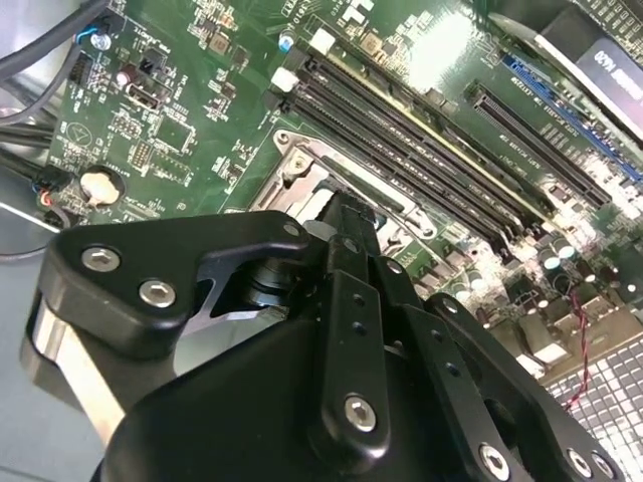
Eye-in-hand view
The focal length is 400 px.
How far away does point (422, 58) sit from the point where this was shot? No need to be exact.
As far as I can tell, point (422, 58) is 17cm from the camera.
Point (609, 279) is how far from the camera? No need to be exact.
In this image, the depth of point (609, 279) is roughly 23cm.
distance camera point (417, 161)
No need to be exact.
Measured from the camera, point (417, 161) is 20cm away.
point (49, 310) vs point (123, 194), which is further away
Of point (49, 310) and point (123, 194), the more distant from the viewpoint is point (123, 194).
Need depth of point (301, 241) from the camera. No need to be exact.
Point (301, 241) sits 12cm from the camera.
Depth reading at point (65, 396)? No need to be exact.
Measured from the camera, point (65, 396) is 8cm away.
